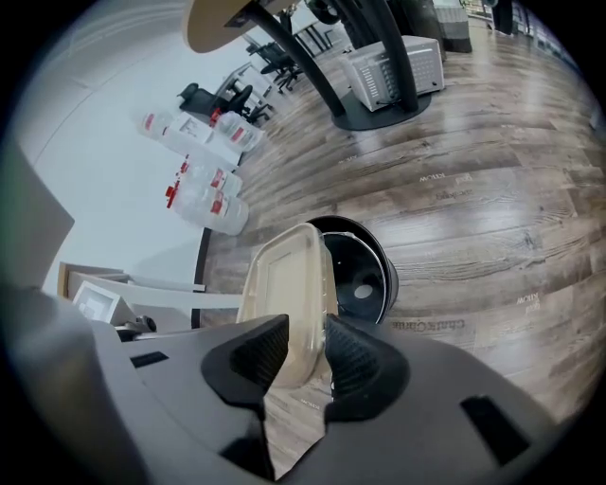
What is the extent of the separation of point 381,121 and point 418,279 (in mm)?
716

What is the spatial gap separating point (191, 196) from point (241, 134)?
1.10 m

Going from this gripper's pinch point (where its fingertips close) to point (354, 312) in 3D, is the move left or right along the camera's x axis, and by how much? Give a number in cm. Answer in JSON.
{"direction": "right", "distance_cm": 16.0}

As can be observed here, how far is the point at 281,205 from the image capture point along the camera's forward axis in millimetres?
791

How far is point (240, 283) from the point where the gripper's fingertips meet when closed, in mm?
863

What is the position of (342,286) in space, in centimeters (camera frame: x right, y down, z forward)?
(12.3, 13.0, 45.0)

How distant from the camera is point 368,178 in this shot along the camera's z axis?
1.679ft

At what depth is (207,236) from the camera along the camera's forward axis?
4.761ft

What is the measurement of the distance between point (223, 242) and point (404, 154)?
134.9cm

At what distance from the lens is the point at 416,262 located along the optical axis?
36.0 cm

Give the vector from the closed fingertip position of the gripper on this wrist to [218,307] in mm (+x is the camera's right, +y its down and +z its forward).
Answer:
(-331, 188, 393)

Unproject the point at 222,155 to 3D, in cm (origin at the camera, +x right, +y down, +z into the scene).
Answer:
(-93.4, -104.4, 138.8)

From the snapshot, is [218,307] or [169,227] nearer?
[218,307]

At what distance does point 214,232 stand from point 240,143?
1053 mm

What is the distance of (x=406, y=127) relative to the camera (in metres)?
0.45

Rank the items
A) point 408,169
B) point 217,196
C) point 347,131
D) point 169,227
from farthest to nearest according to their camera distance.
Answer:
point 169,227, point 217,196, point 347,131, point 408,169

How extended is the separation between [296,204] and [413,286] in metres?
0.60

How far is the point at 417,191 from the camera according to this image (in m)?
0.39

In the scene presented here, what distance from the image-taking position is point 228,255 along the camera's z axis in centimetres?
105.4

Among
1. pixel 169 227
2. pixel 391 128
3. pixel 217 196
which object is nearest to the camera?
pixel 391 128

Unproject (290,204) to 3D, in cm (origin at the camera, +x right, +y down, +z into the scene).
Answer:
(-7.3, -22.2, 74.5)

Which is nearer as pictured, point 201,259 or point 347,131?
point 347,131

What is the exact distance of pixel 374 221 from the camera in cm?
46.5

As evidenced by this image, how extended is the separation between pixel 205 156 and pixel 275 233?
1.46 m

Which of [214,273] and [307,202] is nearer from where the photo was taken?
[307,202]

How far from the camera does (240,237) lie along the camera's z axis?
995 millimetres

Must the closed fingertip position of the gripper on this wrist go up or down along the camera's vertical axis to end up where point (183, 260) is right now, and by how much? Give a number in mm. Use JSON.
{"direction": "down", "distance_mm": 96}
